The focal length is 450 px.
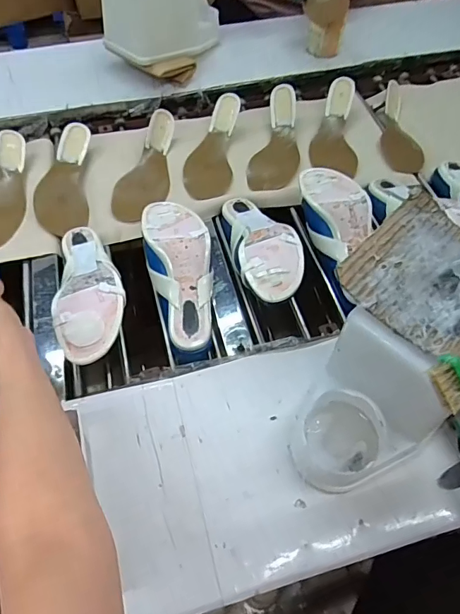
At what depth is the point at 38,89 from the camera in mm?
959

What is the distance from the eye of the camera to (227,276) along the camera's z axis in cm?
72.8

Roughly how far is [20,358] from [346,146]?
2.429ft

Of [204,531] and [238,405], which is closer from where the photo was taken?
[204,531]

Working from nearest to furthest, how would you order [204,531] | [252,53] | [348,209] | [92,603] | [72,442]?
1. [92,603]
2. [72,442]
3. [204,531]
4. [348,209]
5. [252,53]

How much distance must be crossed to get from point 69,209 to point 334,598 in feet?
3.42

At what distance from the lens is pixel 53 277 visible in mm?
717

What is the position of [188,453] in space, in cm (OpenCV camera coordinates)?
(-4.8, 17.1, 52.7)

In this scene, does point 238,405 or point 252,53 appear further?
point 252,53

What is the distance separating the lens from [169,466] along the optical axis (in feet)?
1.70

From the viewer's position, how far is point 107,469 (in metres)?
0.52

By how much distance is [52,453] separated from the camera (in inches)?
14.81

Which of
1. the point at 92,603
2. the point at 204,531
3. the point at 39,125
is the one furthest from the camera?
the point at 39,125

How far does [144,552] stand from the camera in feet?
1.54

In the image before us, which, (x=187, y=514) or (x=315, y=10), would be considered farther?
(x=315, y=10)

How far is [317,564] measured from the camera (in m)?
0.47

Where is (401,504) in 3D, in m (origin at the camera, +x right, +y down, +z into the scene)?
(0.189, 0.218, 0.500)

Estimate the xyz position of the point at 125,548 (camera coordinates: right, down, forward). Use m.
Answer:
(-0.109, 0.252, 0.472)

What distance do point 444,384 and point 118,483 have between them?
0.38m

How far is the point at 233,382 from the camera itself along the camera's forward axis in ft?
1.89

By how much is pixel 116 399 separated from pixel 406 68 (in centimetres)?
105.4

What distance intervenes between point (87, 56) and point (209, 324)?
2.435ft

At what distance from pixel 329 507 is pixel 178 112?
33.31 inches
